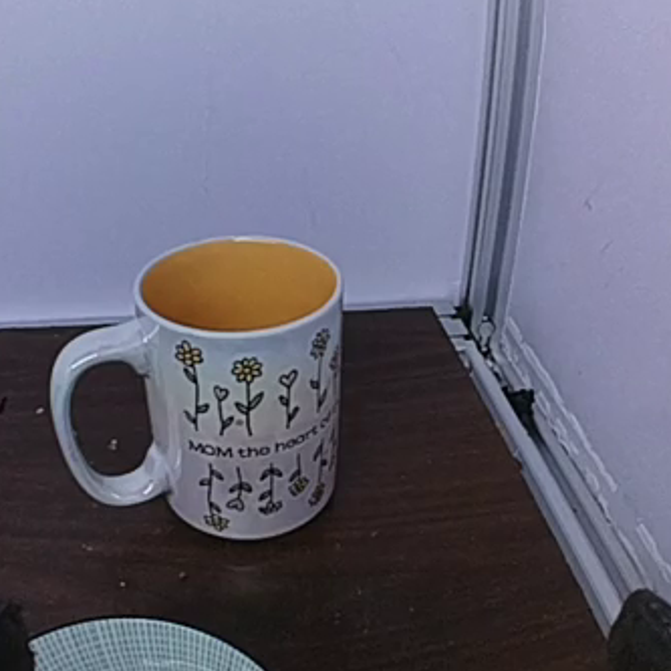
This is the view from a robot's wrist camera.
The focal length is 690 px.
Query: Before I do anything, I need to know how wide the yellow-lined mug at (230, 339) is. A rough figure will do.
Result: The yellow-lined mug at (230, 339): about 12 centimeters.
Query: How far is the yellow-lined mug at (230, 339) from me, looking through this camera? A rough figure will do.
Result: It's 24 centimeters away.
